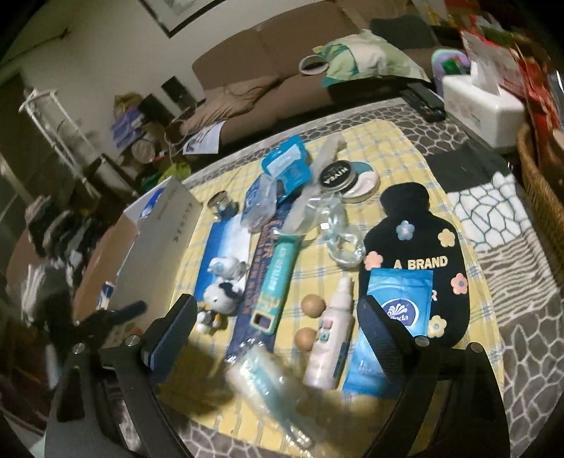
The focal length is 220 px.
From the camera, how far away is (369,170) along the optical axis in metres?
0.283

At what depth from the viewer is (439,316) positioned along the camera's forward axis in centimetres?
14.1

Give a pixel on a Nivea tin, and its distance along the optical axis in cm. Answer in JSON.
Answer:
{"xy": [337, 178], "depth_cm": 28.2}

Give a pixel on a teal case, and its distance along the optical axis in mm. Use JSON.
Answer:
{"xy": [279, 282], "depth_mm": 247}

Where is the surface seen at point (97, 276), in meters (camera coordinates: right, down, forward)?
(-0.448, 0.107, 0.397)

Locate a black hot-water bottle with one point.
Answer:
(412, 233)

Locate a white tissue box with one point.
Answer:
[479,106]

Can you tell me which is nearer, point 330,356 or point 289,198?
point 330,356

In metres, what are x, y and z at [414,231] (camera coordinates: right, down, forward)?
(0.142, -0.002, 0.192)

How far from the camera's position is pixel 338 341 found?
0.167 metres

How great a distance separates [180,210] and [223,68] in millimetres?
1405

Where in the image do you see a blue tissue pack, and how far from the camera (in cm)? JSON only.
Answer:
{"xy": [402, 299], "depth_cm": 16.7}

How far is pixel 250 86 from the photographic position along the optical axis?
102.2 centimetres

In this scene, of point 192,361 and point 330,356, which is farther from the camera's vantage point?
point 192,361

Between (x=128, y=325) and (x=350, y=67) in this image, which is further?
(x=350, y=67)

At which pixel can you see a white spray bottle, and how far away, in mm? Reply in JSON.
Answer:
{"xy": [331, 338], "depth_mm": 169}

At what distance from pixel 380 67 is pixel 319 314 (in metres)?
0.936

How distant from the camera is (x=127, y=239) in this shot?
1.680 ft

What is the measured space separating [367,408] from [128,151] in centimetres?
211.2

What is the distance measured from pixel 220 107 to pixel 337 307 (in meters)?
1.154

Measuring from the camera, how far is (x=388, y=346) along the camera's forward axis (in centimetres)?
7.3

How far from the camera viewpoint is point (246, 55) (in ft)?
3.669

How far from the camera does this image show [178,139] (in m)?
1.146
